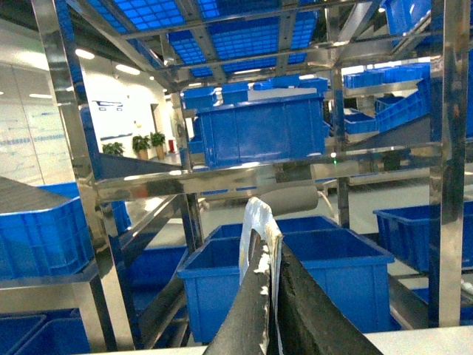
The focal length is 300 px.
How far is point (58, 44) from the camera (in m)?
0.47
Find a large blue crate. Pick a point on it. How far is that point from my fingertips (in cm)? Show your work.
Where the fingertips would meet: pixel (271, 250), depth ≈ 10.0 cm
Large blue crate: pixel (290, 121), depth ≈ 79.5 cm
Forward = object depth - fingertip depth = 79.5 - 10.0 = 69.5 cm
Right of the fingertips ≈ 11.0 cm
Down from the fingertips ≈ -18.6 cm
Total distance = sqrt(forward^2 + right^2 + down^2) = sqrt(69.5^2 + 11.0^2 + (-18.6)^2) = 72.8 cm
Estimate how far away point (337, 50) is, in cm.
101.1
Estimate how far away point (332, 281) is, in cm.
63.2
